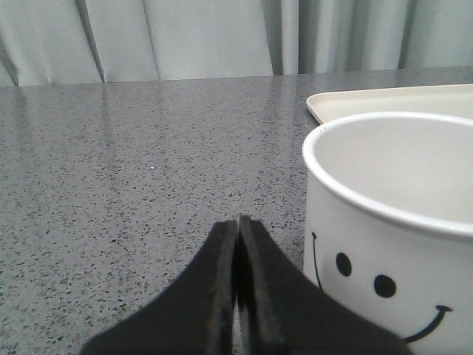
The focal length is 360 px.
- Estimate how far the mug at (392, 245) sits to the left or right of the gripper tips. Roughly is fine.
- right: 2 in
